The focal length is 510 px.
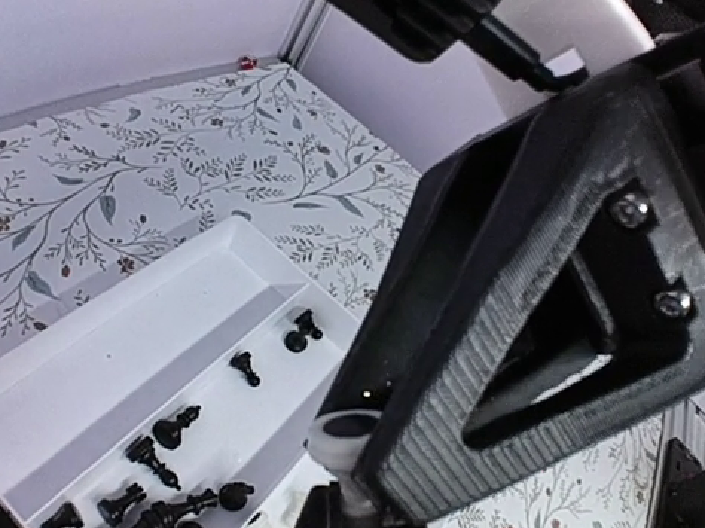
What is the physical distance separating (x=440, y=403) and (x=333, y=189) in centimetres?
47.4

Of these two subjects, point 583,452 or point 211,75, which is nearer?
point 583,452

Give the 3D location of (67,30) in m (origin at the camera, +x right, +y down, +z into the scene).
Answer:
(-0.267, -0.216, 0.388)

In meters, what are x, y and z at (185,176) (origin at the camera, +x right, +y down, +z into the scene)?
(-0.154, -0.080, 0.446)

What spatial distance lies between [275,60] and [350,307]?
431 millimetres

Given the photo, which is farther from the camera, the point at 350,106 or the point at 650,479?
the point at 350,106

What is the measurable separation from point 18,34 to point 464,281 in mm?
456

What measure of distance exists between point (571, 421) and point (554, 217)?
1.34 inches

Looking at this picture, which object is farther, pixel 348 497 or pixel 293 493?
pixel 293 493

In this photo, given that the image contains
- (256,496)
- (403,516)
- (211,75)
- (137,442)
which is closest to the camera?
(403,516)

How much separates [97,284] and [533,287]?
13.21 inches

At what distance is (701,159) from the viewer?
7.9cm

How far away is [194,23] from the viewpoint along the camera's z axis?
1.717 feet

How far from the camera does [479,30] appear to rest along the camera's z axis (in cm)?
10.6

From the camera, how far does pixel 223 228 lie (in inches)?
15.34

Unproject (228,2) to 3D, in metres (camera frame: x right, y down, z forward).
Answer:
(-0.150, -0.311, 0.539)

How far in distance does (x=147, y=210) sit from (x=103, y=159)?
0.071 meters

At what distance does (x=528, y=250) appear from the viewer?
0.074 m

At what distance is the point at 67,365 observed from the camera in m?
0.286

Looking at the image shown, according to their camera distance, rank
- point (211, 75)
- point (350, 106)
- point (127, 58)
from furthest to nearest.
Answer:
point (350, 106)
point (211, 75)
point (127, 58)

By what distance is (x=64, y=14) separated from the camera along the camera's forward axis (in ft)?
1.222

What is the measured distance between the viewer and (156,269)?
0.343m

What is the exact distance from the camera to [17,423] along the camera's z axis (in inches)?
9.69
